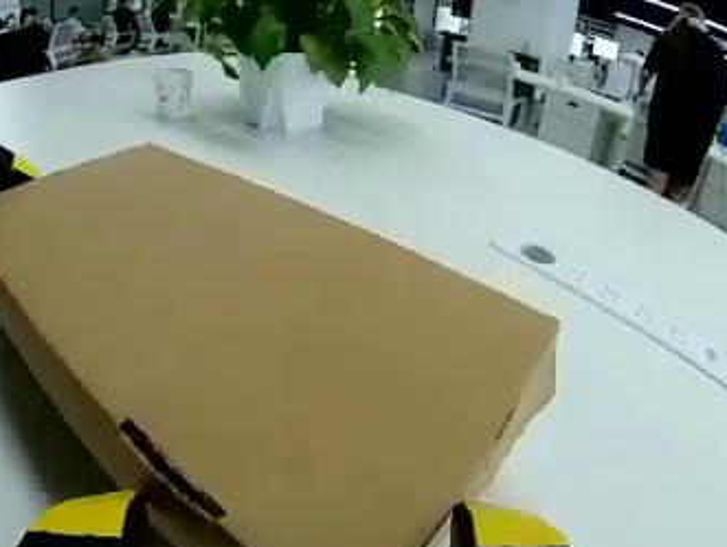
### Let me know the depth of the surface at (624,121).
Approx. 2.647 m

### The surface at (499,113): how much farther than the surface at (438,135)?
Approx. 2.221 m

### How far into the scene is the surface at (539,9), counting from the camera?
Approx. 4.492 m

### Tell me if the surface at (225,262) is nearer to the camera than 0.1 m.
No

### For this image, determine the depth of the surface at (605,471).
Approx. 0.234 m

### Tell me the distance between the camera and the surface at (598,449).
Approx. 0.249 m

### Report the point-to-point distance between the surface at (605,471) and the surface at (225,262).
Approx. 0.242 m

